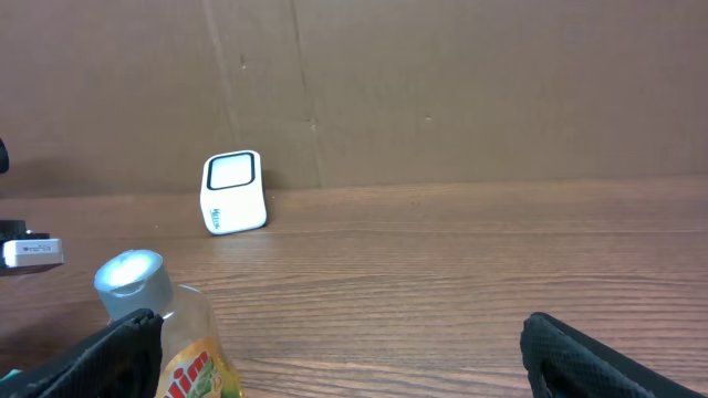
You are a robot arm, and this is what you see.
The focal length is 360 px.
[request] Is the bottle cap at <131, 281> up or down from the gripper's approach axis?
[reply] down
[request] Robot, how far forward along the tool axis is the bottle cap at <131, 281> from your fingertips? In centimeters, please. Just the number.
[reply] 7.5
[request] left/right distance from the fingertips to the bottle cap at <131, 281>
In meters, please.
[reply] left by 0.112
